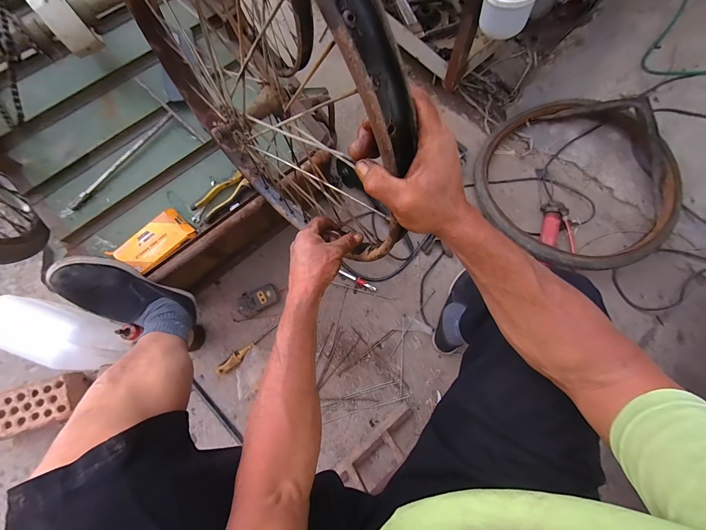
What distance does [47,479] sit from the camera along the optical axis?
0.232m

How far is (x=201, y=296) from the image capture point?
90.3 centimetres

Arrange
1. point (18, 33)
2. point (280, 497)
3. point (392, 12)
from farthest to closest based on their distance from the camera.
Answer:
point (392, 12), point (18, 33), point (280, 497)

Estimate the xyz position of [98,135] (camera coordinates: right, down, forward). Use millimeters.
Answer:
(-567, -289, 665)

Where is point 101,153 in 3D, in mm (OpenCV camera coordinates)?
(-550, -245, 654)

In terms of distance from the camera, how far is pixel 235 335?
873mm

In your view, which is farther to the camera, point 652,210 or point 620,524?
point 652,210

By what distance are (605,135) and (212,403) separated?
144.8 cm

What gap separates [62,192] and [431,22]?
1214mm

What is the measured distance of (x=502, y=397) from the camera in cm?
41.3

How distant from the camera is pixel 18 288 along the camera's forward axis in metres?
0.939

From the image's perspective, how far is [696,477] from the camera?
0.684ft

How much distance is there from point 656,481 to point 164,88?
3.201 feet

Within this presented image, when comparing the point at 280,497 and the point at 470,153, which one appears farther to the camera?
the point at 470,153

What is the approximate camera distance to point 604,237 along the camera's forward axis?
37.34 inches

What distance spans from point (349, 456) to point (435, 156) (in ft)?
2.591

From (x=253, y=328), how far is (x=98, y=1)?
0.786 m

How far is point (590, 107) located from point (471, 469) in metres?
1.085

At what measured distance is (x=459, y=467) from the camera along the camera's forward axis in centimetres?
41.6

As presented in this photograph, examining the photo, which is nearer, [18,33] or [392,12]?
[18,33]

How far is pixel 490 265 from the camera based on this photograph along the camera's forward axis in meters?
0.294

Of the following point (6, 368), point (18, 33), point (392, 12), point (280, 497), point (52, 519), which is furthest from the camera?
point (392, 12)

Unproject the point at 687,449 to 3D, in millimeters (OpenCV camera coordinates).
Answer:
(245, 135, 219)
